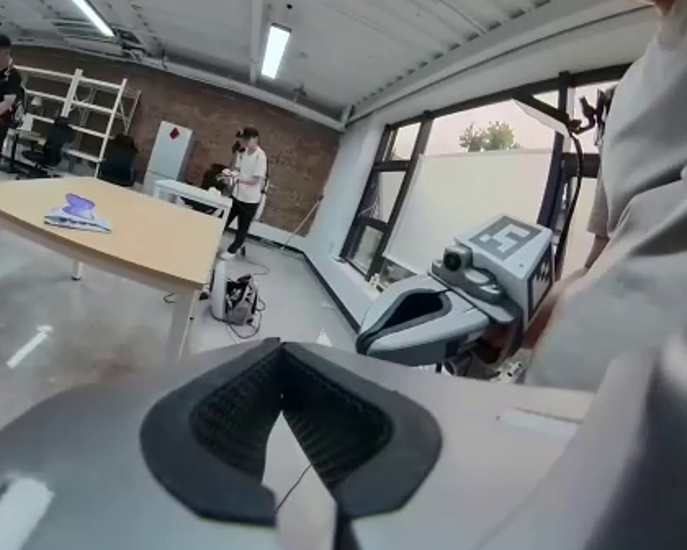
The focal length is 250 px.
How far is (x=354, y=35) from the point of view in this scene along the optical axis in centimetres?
194.8

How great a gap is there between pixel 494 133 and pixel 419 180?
1027mm

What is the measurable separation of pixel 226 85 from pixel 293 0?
94.54 inches

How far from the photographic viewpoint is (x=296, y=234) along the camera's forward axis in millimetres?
4837

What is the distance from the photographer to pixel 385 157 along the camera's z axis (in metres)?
3.717

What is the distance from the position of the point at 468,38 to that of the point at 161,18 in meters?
3.949

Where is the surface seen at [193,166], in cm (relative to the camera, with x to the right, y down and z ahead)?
(-270.1, -195.4, 365.1)

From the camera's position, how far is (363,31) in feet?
6.119

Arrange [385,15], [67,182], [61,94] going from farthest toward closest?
[61,94]
[385,15]
[67,182]

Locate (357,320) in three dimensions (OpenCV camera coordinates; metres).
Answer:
(0.155, 0.489, 2.777)

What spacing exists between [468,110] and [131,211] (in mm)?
3193

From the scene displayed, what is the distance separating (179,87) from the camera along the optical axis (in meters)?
2.974

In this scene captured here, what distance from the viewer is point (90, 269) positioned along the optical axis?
1355mm

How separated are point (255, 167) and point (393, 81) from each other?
7.327ft

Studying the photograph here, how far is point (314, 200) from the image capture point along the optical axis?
15.632 ft

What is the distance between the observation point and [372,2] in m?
1.425

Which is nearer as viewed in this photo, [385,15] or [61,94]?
[385,15]

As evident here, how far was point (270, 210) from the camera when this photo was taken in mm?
4501

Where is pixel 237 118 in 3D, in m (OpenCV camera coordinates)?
(-1.841, -2.853, 3.630)

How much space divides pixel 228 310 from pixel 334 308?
1535 millimetres

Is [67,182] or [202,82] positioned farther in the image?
[202,82]

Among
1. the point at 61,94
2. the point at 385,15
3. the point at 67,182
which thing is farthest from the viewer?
the point at 61,94

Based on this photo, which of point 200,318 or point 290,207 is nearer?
point 200,318
